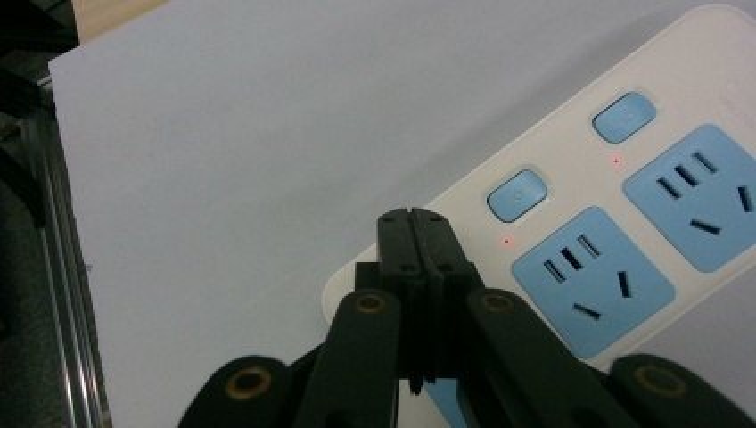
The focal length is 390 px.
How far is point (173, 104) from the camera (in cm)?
19.5
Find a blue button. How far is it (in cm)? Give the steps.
Location: (517, 193)
Endpoints: (493, 213), (540, 178)
Span in the image = √((540 - 493)² + (213 - 178)²) = 59 px
True span ≈ 1.9 cm
Distance = focal length × true span / span in the image = 390 × 1.9 / 59 = 12.6 cm
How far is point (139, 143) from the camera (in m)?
0.194
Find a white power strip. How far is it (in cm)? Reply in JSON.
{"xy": [571, 222], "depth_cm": 11.9}
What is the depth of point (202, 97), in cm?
19.3
